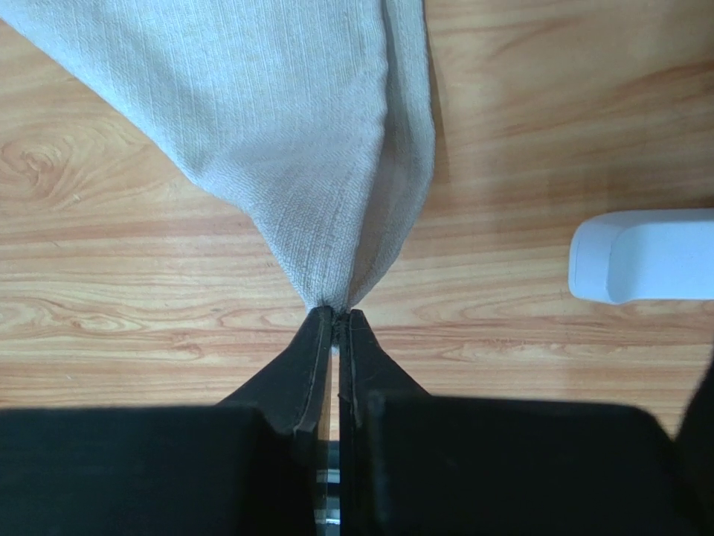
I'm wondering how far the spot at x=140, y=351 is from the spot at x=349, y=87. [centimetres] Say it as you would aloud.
Eighteen centimetres
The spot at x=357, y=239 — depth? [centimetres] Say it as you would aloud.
Fifteen centimetres
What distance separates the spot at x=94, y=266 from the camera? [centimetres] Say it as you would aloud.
Twenty-five centimetres
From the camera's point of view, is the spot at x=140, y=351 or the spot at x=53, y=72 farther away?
The spot at x=140, y=351
